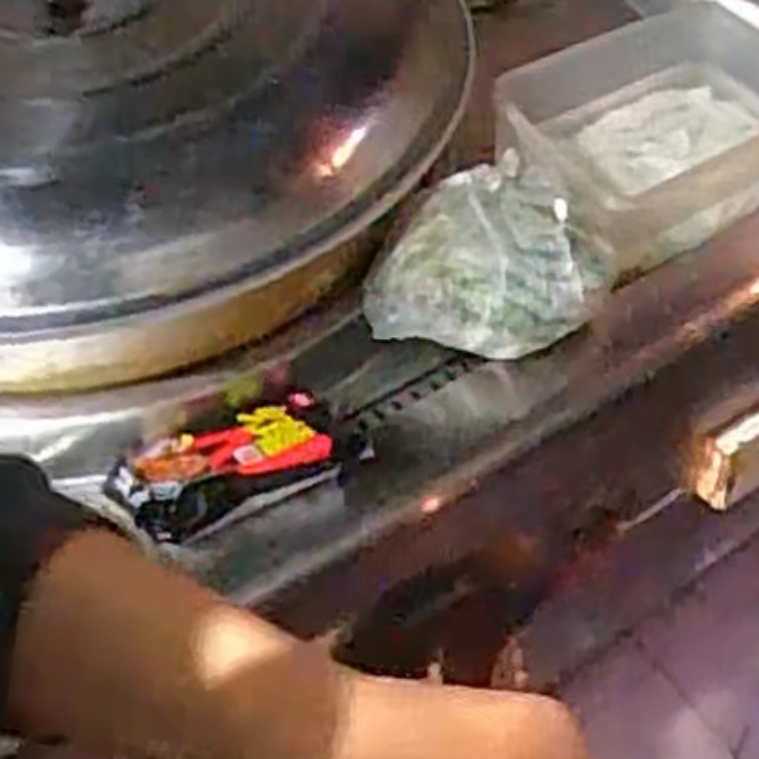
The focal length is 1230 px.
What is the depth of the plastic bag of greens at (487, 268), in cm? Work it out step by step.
Opposite edges: (364, 284), (612, 284)
Physical size ≈ 17.9 cm
Size in pixels = 612 − 364 = 248 px
Depth = focal length × physical size / size in pixels = 1230 × 17.9 / 248 = 88.8 cm
